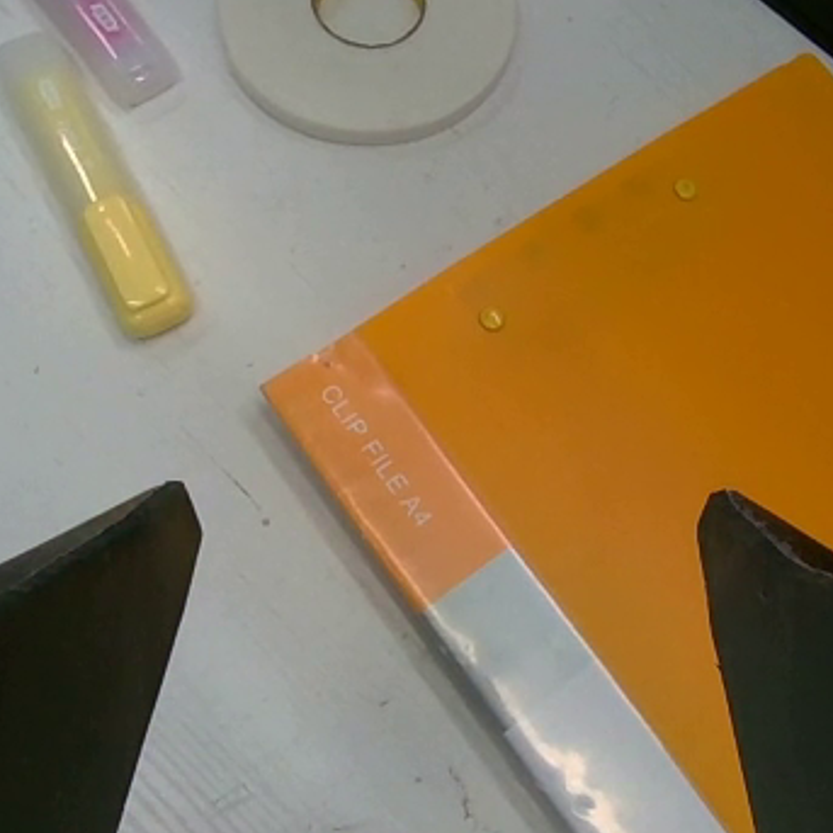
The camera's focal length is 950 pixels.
Prompt: Scanning upward from the bottom edge of the image, which of the yellow highlighter @ (100, 224) or the orange file @ (802, 443) do you hit last?
Response: the yellow highlighter

Prompt: Which edge of the image, left or right, is the gripper closer to than the yellow highlighter @ (100, 224) is?
Response: right

Prompt: Reading the picture as a north-up map, is the yellow highlighter @ (100, 224) further north than the orange file @ (802, 443)?
Response: yes

Prompt: If you cut out the yellow highlighter @ (100, 224) and the orange file @ (802, 443) and pasted them in a row reversing their left-to-right order, which would be leftmost, the orange file @ (802, 443) or the yellow highlighter @ (100, 224)?
Response: the orange file

Prompt: Suppose a check flags an error unless the orange file @ (802, 443) sits right of the gripper from the camera's view. Would the check pass?
Response: yes

